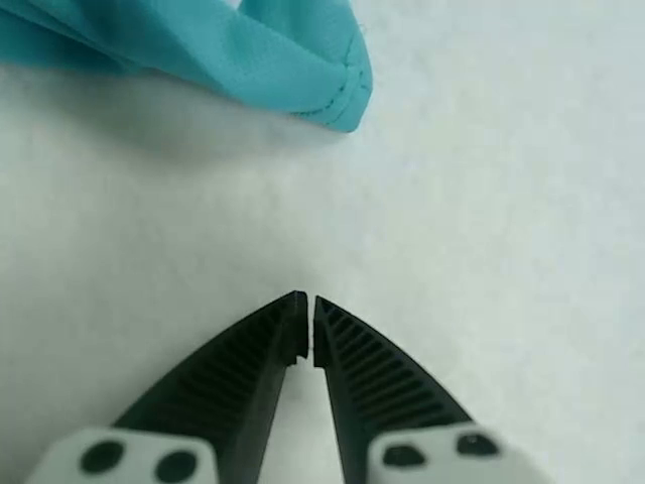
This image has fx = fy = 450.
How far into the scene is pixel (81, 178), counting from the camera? Roughly 141 mm.
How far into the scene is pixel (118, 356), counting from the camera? Roughly 136 mm.
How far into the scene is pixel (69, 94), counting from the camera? Roughly 143 mm.
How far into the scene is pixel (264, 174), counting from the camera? Roughly 143 mm.
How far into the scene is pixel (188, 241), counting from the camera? Roughly 140 mm.
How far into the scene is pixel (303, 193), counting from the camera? Roughly 142 mm.
